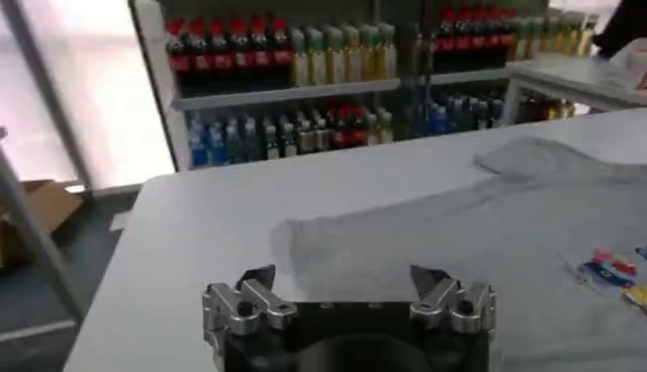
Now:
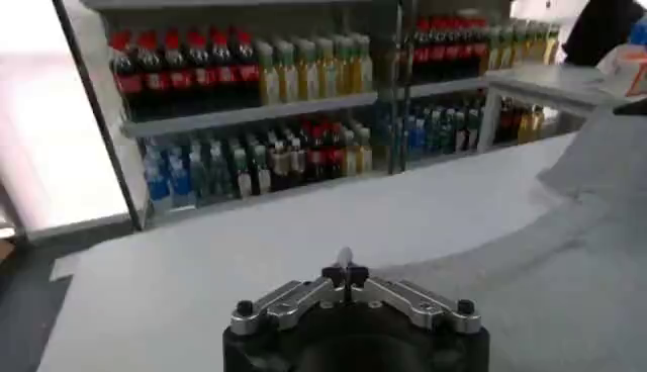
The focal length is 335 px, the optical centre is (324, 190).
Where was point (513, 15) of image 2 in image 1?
[550, 6]
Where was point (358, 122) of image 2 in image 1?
[382, 107]
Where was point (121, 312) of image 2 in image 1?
[168, 214]
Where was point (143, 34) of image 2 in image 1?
[193, 20]
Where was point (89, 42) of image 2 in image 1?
[151, 28]
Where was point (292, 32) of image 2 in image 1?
[324, 21]
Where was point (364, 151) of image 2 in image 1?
[385, 133]
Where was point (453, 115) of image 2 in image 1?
[475, 104]
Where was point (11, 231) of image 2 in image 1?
[82, 188]
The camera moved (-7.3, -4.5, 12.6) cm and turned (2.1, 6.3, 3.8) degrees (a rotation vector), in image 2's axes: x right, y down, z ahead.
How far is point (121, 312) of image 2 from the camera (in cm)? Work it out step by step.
Match in image 1: (168, 214)
Lens distortion: small
Without the rotation = (168, 214) rotated by (-2.1, -6.3, -3.8) degrees = (122, 240)
Parallax in y = 240 − 312 = -72 px
Pixels from centre = 240 − 190 = 50 px
Depth = (focal length × move down − pixels from centre × move ahead) ÷ parallax = (335 × (-4.5) − 50 × 12.6) ÷ (-72) = (-1507.5 − 630) ÷ (-72) = -2137.5 ÷ (-72) = 29.7 cm
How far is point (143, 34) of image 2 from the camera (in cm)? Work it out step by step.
Match in image 1: (193, 20)
Lens distortion: small
Without the rotation = (193, 20) rotated by (-2.1, -6.3, -3.8) degrees = (140, 37)
Parallax in x = 140 − 143 = -3 px, too small to triangulate
Estimated depth ≈ 110.2 cm
